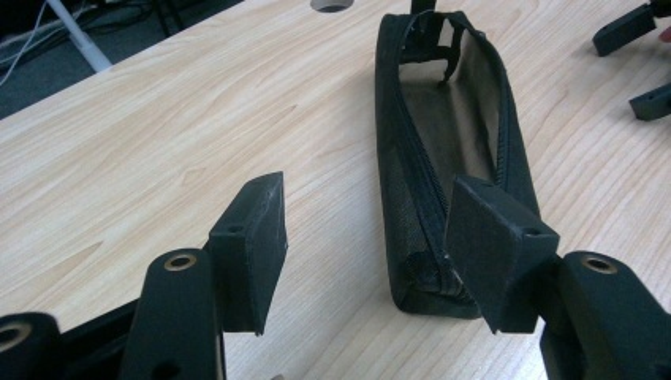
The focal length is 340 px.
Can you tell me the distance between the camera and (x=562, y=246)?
206 mm

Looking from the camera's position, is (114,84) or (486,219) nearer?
(486,219)

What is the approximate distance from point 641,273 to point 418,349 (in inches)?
5.35

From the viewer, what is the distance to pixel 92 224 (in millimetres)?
242

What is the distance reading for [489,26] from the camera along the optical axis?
342mm

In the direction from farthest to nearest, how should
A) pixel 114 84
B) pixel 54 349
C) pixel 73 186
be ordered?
pixel 114 84 > pixel 73 186 > pixel 54 349

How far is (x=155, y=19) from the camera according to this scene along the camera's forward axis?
1.627 meters

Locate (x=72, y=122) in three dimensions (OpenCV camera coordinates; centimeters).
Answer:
(-23.7, -6.1, 30.6)

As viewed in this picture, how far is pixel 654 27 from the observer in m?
0.278

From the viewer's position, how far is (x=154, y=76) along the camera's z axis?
335 mm

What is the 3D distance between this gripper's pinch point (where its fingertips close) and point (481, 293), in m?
0.043

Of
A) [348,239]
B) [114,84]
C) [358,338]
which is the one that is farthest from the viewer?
[114,84]

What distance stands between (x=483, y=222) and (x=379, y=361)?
0.124 meters

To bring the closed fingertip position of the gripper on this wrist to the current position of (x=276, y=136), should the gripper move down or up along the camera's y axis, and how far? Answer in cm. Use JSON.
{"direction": "up", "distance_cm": 5.0}

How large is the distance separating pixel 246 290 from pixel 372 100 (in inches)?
9.55

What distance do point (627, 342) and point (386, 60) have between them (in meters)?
0.195

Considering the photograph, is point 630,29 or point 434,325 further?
point 630,29

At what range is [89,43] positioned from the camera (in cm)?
150.1

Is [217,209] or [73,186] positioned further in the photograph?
[73,186]

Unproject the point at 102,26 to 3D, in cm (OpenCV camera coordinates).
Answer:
(-112.0, -78.8, 163.3)

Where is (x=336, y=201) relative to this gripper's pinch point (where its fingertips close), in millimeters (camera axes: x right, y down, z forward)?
(-9, 0, 123)

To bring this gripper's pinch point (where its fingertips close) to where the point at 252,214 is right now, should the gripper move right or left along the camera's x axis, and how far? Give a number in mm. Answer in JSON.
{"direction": "left", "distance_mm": 29}

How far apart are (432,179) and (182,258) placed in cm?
11.3

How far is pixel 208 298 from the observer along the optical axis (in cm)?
6.0

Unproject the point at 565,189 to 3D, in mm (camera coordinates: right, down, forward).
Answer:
(154, -1, 229)

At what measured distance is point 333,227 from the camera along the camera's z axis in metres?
0.225
